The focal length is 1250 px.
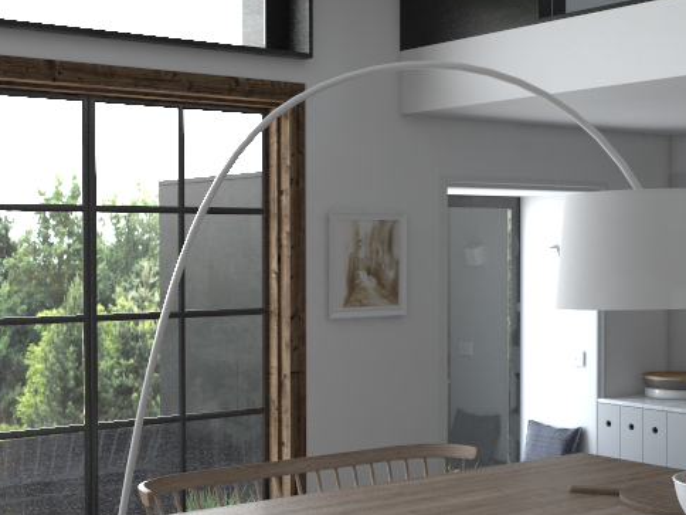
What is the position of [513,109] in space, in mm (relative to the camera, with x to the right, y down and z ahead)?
(754, -652, 5536)

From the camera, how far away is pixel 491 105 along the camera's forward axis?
537 centimetres

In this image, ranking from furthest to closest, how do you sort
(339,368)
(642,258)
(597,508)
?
(339,368) → (597,508) → (642,258)

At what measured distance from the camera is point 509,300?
274 inches

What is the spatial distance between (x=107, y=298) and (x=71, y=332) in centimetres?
20

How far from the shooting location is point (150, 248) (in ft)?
16.8

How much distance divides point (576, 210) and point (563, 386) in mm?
3767

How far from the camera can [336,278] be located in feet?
18.0

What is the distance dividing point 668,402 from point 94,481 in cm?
298

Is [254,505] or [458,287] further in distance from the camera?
[458,287]

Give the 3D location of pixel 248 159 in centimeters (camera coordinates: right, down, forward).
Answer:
(-41, -42, 541)

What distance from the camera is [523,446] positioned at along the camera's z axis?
274 inches

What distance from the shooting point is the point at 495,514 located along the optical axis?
3710 millimetres

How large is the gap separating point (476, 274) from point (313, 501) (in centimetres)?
307

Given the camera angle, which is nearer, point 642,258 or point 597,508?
point 642,258

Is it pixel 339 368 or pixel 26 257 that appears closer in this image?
pixel 26 257

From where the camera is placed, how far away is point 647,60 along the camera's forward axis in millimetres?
4555

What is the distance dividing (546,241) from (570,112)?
12.1 ft

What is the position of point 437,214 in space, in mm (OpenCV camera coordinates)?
(441, -198, 5855)

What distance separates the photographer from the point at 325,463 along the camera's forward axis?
4432 mm

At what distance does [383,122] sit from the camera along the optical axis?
566cm

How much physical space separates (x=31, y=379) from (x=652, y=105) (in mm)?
2812

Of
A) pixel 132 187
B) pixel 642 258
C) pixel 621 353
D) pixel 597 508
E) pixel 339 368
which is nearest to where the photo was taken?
pixel 642 258
